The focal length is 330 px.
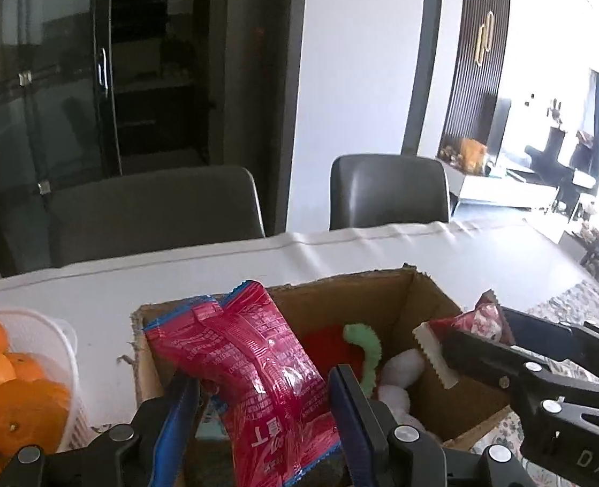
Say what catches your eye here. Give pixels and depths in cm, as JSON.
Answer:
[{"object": "open cardboard box", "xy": [423, 294], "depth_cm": 26.9}, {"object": "pink snack packet", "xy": [262, 380], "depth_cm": 8.9}]

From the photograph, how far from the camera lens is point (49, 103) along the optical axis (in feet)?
3.08

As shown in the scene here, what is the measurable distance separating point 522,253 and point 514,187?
2.56 metres

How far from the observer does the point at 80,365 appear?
301 mm

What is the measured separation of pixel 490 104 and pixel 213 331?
3.40 metres

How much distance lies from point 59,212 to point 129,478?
0.53 m

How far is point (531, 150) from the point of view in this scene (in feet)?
9.86

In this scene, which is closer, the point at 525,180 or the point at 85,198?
the point at 85,198

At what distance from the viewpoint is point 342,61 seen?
48.75 inches

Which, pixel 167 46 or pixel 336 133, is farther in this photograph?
pixel 167 46

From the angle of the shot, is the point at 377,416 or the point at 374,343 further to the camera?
the point at 374,343

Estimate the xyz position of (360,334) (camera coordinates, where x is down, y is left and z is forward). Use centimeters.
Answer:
(6.8, -4.8, 24.4)

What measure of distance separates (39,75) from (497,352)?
149.1 centimetres

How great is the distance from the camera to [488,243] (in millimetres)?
679

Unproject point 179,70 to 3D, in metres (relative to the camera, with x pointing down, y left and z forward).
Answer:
(-1.679, 1.066, 2.667)

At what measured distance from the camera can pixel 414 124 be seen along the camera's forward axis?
9.397 feet

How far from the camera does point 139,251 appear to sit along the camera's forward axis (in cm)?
49.2

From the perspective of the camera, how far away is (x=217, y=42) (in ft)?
4.00
